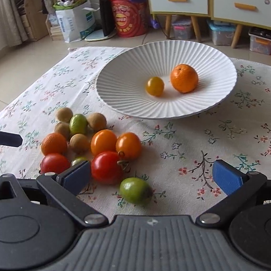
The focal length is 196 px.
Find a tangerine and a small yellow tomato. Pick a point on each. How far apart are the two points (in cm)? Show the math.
Tangerine: at (184, 78), depth ≈ 26.6 cm
Small yellow tomato: at (155, 85), depth ≈ 28.0 cm
Offset across the image ≈ 4.2 cm
Depth offset = 28.0 - 26.6 = 1.4 cm
Distance = sqrt(offset across the image^2 + depth offset^2) = sqrt(4.2^2 + 1.4^2) = 4.4 cm
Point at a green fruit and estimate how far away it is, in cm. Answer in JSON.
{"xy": [135, 189], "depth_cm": 17.1}
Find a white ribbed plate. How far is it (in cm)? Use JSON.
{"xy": [121, 75], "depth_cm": 31.3}
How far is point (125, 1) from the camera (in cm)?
115.3
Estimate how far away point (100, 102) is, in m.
0.304
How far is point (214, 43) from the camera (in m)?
1.112
